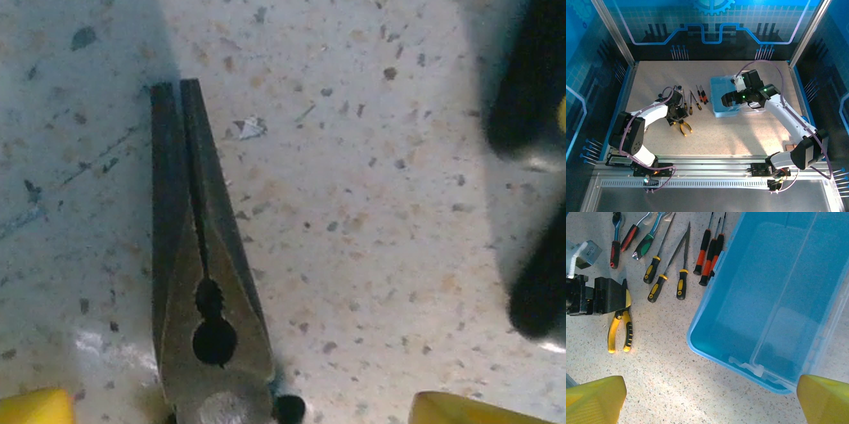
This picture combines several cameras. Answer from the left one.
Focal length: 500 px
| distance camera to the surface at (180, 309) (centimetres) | 8.4 |
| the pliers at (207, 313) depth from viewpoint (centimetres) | 8.6 |
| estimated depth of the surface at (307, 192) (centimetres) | 9.7 |
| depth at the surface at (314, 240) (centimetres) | 10.0 |
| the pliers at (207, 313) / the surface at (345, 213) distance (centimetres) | 3.4 |
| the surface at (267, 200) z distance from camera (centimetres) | 9.5 |
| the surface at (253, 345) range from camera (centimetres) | 8.9 |
